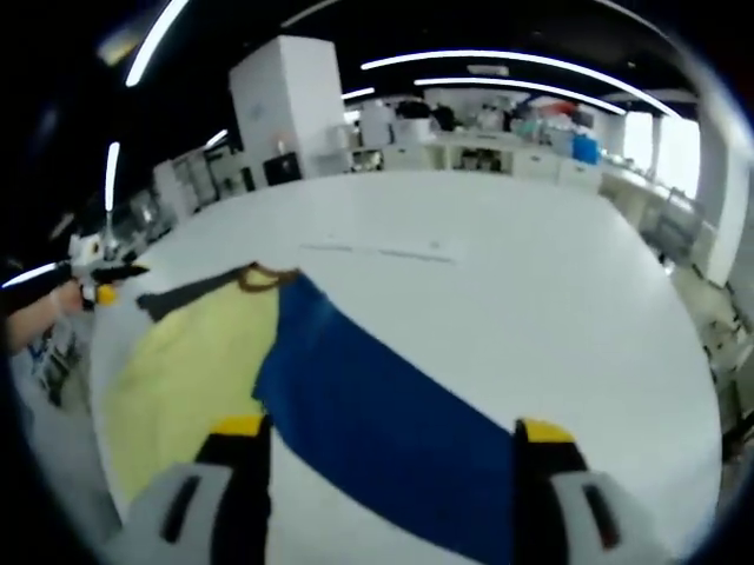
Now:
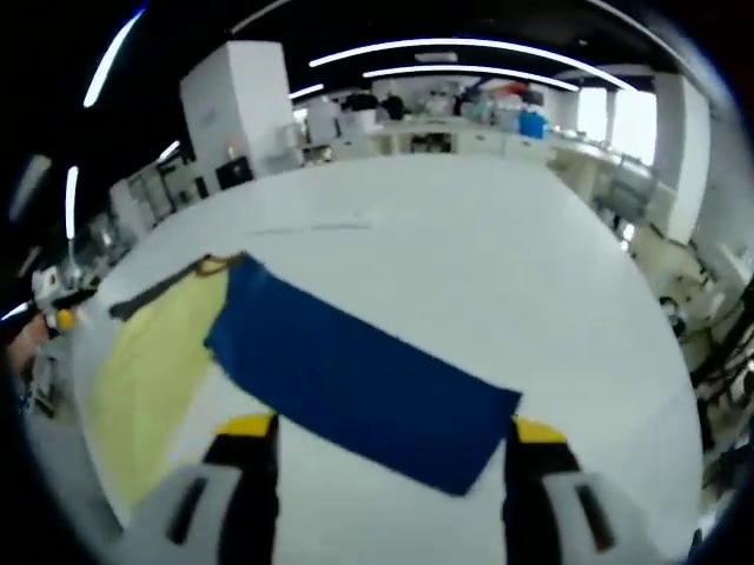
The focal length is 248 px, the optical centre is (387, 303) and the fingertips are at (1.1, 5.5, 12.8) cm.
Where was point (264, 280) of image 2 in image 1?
[328, 316]
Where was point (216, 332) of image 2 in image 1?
[264, 377]
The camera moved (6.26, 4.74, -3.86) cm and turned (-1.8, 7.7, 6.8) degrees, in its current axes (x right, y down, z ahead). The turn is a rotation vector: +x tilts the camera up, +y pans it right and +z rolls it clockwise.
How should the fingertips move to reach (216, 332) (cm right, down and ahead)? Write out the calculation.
Match in image 1: (264, 377)
Lens distortion: too large to triangulate
Estimated depth: about 24.1 cm
Right of the camera: about -20.3 cm
Down from the camera: about 3.4 cm
Offset = (right, down, depth) - fingertips = (-20.3, 3.4, 24.1) - (1.1, 5.5, 12.8) = (-21.4, -2.1, 11.3) cm
Between the fingers? no
